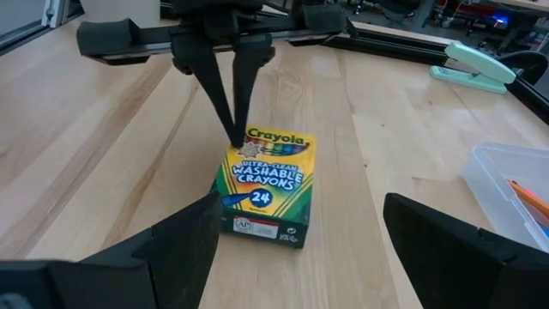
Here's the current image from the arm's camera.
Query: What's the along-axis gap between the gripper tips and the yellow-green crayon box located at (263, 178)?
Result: 0.085 m.
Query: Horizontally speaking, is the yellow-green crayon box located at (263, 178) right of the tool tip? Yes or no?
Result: No.
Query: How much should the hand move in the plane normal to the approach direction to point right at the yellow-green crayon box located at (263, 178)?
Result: Left: 0.019 m, then down: 0.030 m.
